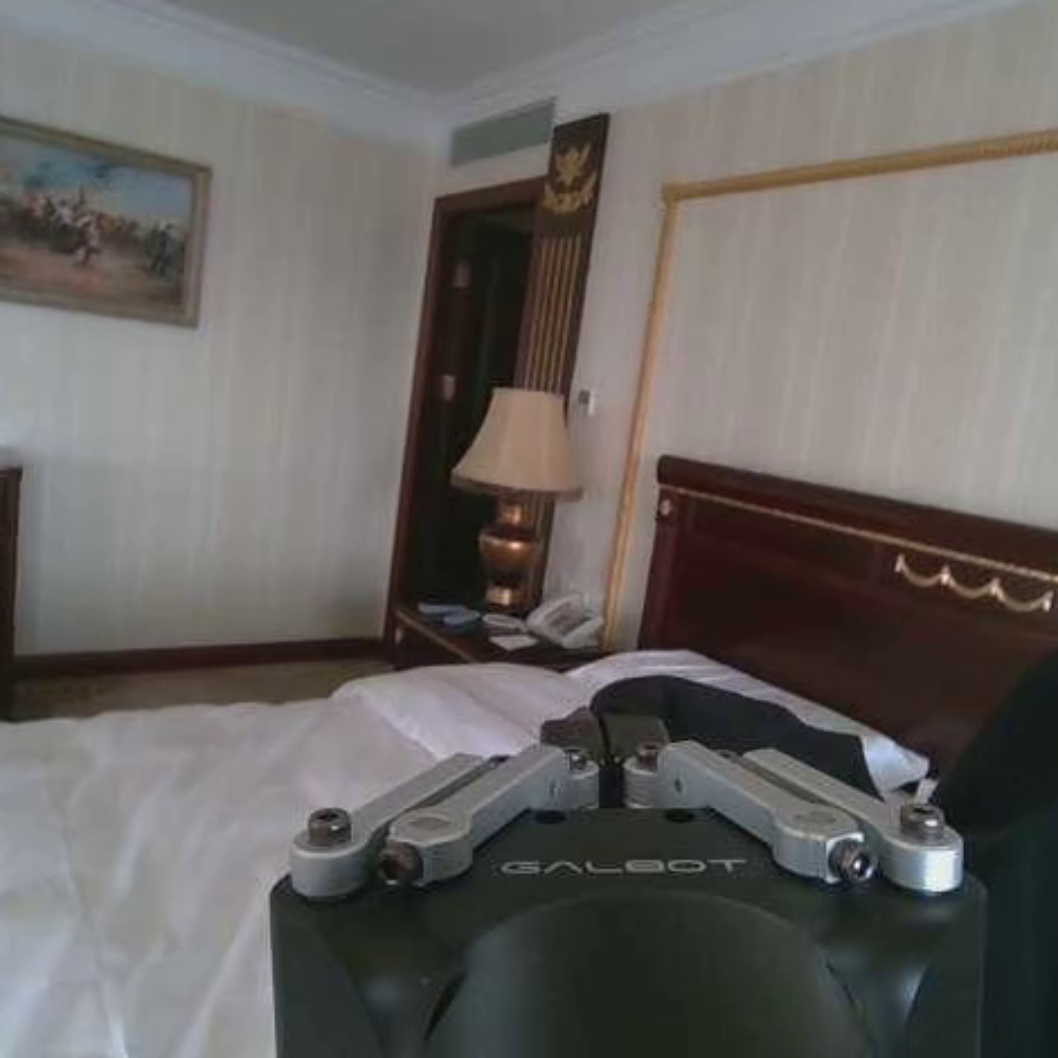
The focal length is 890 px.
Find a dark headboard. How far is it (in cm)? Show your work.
Pixel: (897, 613)
Opposite edges: (923, 751), (969, 517)
Size in the image = √((969 - 923)² + (751 - 517)²) = 238 px
Real size ≈ 53.1 cm
Depth = focal length · real size / size in the image = 890 · 53.1 / 238 = 198.6 cm
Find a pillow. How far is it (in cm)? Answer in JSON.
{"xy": [897, 766], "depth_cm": 187.5}
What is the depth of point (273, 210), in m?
3.508
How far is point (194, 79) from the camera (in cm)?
324.6
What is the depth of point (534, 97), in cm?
326.2
